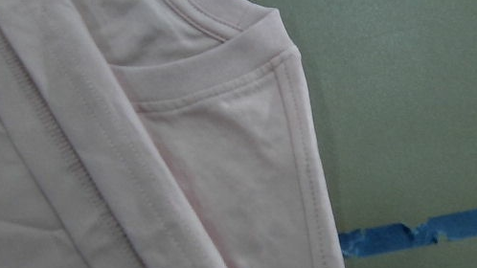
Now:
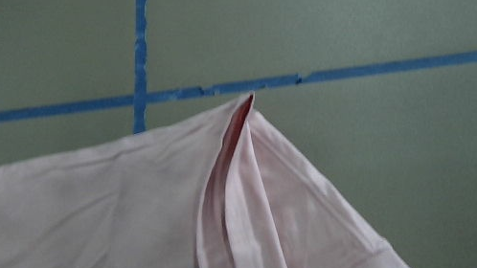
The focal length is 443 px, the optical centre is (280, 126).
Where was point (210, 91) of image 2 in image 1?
[425, 233]
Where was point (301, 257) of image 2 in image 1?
out of view
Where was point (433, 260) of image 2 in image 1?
out of view
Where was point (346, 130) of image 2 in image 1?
out of view
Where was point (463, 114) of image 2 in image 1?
out of view
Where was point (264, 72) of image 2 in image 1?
out of view
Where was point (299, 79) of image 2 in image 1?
out of view
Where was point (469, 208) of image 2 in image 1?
out of view
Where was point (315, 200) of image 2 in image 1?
out of view
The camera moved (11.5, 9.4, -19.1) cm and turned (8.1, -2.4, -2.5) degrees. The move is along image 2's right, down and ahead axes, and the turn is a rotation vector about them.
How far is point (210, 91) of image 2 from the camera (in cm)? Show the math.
Match in image 1: (425, 233)
Lens distortion: small
With the camera's turn undone = (425, 233) rotated by (-8.1, 2.4, 2.5) degrees = (447, 311)
Shift in x = 447 - 210 = 237 px
Pixels from centre = 447 - 280 = 167 px
Depth = (focal length * move right - pixels from centre * move ahead) / shift = (443 * 11.5 - 167 * (-19.1)) / 237 = (5094.5 - (-3189.7)) / 237 = 8284.2 / 237 = 35.0 cm
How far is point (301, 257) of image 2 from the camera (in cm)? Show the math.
Match in image 1: out of view, so can't triangulate
Depth ~ 28.1 cm
